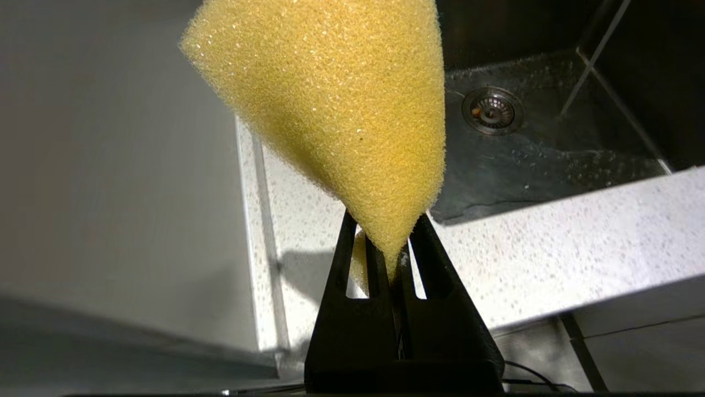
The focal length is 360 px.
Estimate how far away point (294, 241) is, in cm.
38.0
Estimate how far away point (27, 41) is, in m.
0.19
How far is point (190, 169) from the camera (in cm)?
35.4
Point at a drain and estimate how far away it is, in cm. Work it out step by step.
Pixel: (493, 111)
Edges: (462, 111), (522, 111)
Size in pixels = 522 - 462 = 60 px
Actual size ~ 11.5 cm
Depth = focal length * actual size / size in pixels = 360 * 11.5 / 60 = 69.0 cm
